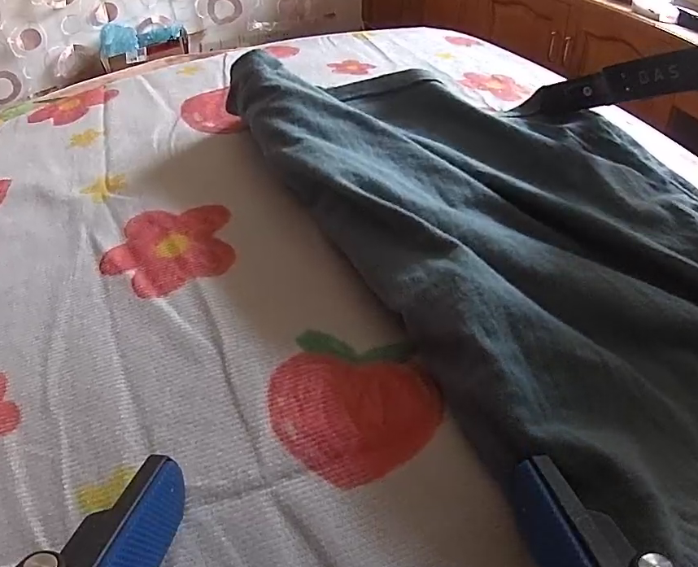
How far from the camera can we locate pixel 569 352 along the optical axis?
130 millimetres

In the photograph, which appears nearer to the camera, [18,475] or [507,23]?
[18,475]

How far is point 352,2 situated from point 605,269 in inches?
85.13

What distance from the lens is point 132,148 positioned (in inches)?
9.63

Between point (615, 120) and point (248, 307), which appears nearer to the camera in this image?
point (248, 307)

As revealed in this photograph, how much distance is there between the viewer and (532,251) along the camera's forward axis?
0.17m

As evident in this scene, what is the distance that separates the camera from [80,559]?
0.07 m

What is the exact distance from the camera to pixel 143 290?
0.545ft

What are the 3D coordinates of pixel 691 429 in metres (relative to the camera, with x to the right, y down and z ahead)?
(0.100, 0.039, 0.117)

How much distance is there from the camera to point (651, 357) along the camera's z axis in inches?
5.44

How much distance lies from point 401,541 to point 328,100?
19.4cm

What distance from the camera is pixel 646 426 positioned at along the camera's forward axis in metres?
0.12

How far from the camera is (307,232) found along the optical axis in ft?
0.62

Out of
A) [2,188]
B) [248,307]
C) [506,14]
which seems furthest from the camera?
[506,14]

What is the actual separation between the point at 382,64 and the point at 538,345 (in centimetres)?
27.2

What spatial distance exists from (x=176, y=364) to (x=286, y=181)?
0.10m

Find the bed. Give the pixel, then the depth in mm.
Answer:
(51,360), 142 mm

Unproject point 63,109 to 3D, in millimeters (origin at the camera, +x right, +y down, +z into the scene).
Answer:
(-197, -127, 296)
